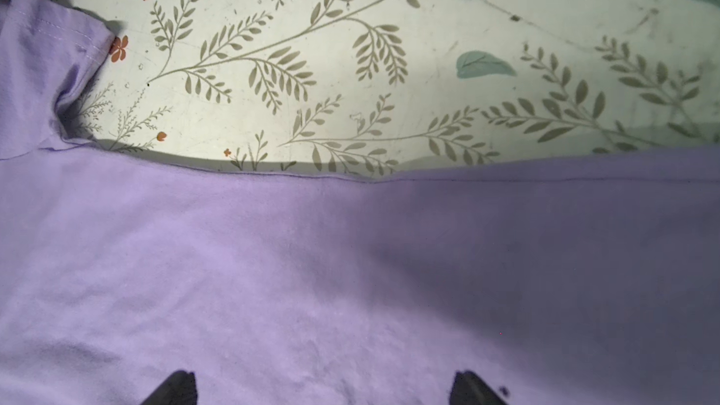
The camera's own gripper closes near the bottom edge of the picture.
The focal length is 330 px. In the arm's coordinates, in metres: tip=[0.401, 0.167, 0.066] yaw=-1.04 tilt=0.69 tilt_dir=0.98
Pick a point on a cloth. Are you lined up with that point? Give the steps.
Cloth: at (71, 271)
Spot straight below the gripper: (362, 341)
Error right in the image ≈ -0.183 m
Error up in the image ≈ 0.026 m
Image right, in the arm's axes = (cos(yaw), sin(yaw)) = (cos(-1.04), sin(-1.04)) = (0.506, -0.862)
Image up, in the arm's axes = (-sin(yaw), cos(yaw)) = (0.862, 0.506)
Move = error right × image right + error up × image up = -0.183 × (0.506, -0.862) + 0.026 × (0.862, 0.506) = (-0.070, 0.171) m
Goal = tip + move = (0.401, 0.167) + (-0.070, 0.171) = (0.331, 0.338) m
Distance to move = √((-0.070)² + 0.171²) = 0.185 m
Lined up (within 0.02 m)? 0.185 ≥ 0.02, so no
